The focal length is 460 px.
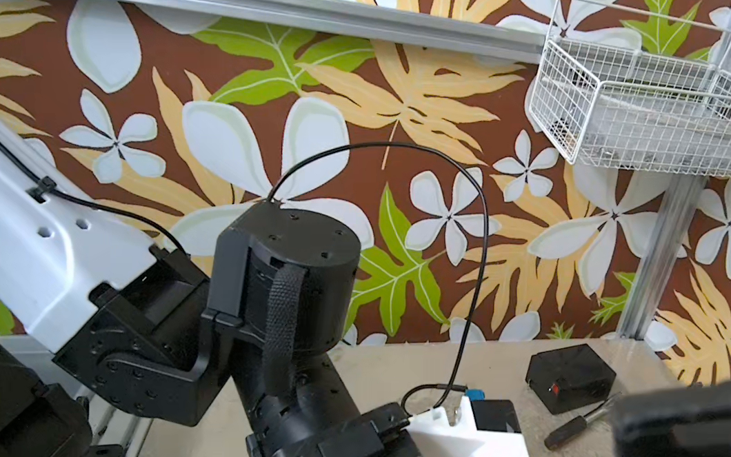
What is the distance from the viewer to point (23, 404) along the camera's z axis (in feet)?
1.249

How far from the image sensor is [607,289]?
737 mm

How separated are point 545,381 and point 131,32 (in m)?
0.605

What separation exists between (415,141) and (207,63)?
24.5 cm

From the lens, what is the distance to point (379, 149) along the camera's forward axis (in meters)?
0.627

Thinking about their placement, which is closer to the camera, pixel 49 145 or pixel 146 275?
pixel 146 275

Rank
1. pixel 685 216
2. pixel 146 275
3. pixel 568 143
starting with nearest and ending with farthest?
pixel 146 275, pixel 568 143, pixel 685 216

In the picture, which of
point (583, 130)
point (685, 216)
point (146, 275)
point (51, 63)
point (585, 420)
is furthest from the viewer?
point (685, 216)

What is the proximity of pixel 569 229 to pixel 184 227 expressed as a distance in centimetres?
54.4

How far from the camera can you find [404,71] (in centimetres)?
58.9

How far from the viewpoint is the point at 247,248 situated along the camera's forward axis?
25.4 centimetres

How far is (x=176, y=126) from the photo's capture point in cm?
60.7

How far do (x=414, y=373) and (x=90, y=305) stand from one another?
1.486ft

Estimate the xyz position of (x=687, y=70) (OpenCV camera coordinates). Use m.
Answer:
(0.429, -0.199, 0.570)

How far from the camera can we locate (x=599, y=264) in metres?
0.718

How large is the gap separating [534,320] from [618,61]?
396 millimetres

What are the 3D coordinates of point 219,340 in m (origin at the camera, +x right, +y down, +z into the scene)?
(-0.079, 0.061, 0.280)

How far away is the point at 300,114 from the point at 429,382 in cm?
36.1

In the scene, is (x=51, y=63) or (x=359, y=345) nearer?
(x=51, y=63)

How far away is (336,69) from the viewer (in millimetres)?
586

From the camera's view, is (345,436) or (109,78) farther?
(109,78)

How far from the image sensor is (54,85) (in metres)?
0.586

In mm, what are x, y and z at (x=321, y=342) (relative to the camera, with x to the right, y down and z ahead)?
(-22, 60, 262)
